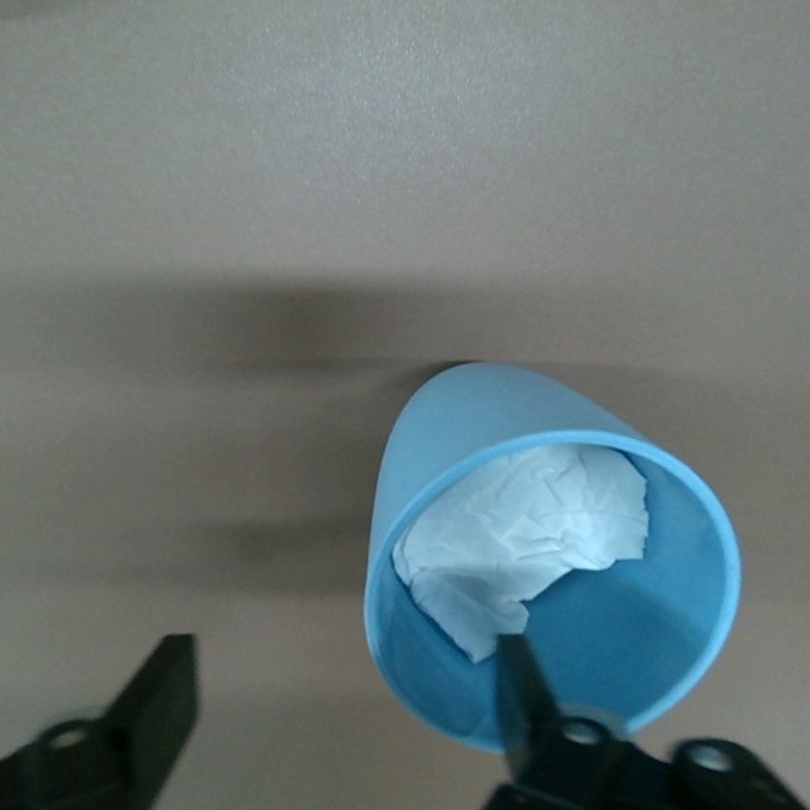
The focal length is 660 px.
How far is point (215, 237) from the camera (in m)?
0.209
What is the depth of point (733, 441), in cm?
23.9
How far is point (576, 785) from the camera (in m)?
0.095
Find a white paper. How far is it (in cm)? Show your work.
Location: (540, 513)
Edges: (418, 604), (632, 465)
Apparent size = √((632 − 418)² + (604 − 465)²) = 255 px
Real size ≈ 6.8 cm
Distance from the camera = focal length × real size / apparent size = 660 × 6.8 / 255 = 17.6 cm
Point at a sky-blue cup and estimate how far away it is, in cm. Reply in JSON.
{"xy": [626, 637], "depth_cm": 16.3}
